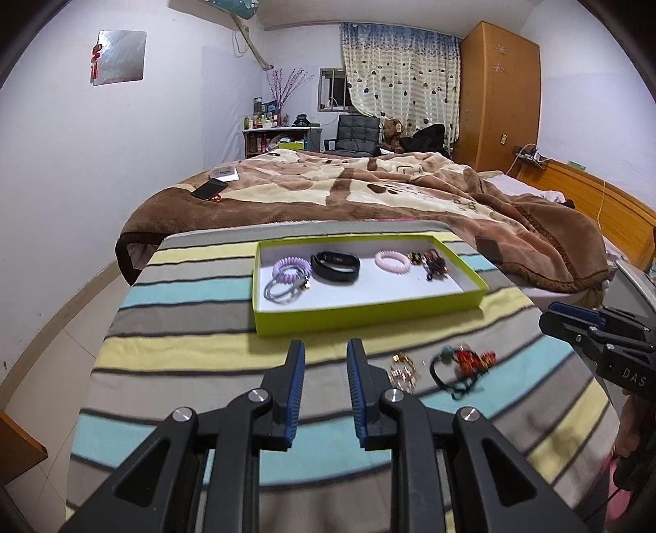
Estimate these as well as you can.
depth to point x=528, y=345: 22.8cm
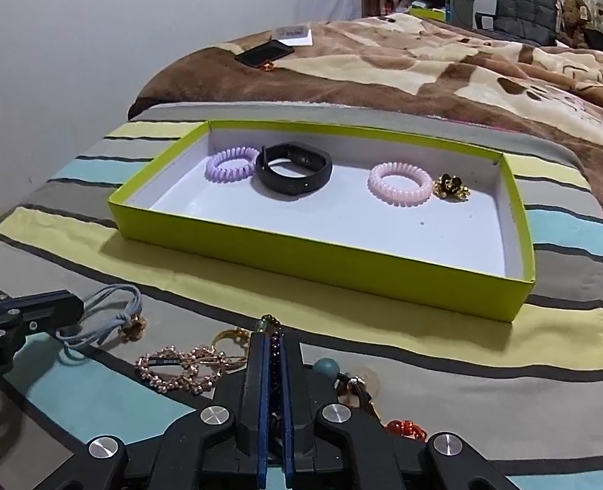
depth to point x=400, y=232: 23.5cm
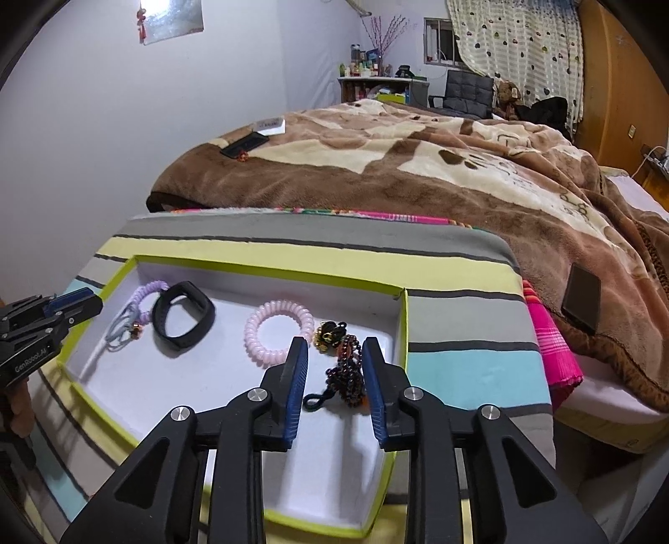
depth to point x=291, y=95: 161.5cm
